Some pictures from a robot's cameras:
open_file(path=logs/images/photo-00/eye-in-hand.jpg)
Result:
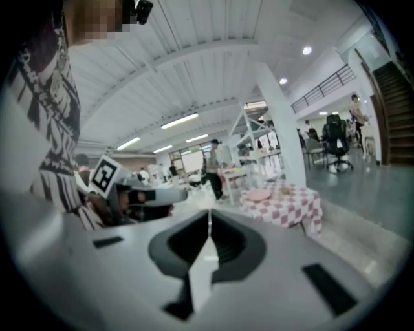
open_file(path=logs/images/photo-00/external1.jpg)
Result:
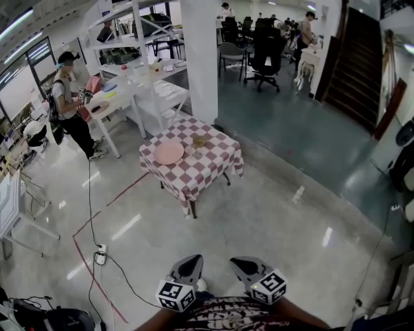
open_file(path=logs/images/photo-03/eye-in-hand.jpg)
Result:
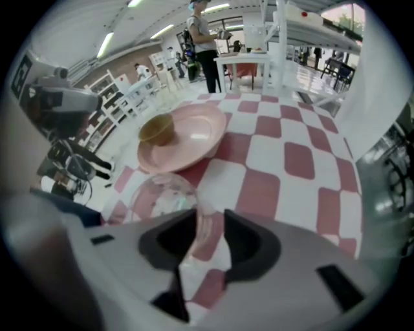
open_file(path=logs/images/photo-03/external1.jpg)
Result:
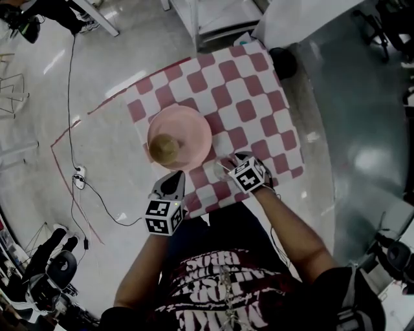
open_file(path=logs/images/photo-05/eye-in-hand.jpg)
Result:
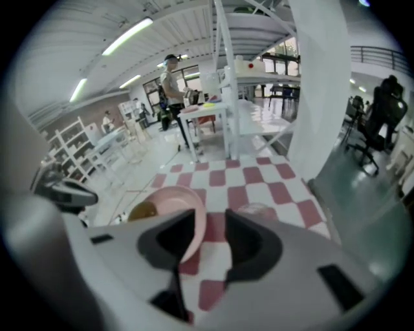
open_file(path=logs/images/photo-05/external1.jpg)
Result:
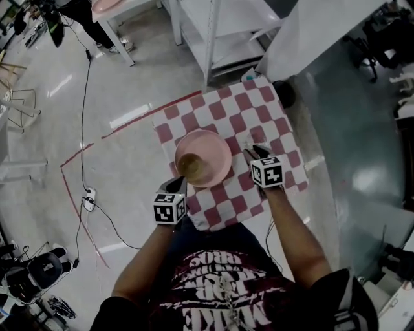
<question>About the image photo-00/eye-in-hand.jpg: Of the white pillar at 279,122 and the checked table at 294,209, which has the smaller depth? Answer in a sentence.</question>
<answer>It looks like the checked table is nearer.</answer>
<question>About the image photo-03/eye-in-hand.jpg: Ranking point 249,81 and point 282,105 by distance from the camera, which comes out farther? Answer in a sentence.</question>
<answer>Point 249,81 is the farther one.</answer>
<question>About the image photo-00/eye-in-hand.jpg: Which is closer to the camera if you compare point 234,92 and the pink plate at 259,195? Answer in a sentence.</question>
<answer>The pink plate at 259,195 is the nearer one.</answer>
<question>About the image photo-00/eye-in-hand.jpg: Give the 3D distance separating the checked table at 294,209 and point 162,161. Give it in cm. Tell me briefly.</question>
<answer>554.9 centimeters</answer>
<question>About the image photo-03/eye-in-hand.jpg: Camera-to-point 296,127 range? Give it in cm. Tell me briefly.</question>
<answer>Maybe 19.4 centimeters.</answer>
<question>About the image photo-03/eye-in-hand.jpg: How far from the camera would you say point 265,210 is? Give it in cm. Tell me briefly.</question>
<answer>12.9 centimeters.</answer>
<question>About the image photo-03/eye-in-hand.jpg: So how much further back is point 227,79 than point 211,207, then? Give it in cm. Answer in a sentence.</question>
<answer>It's 211.8 centimeters deeper.</answer>
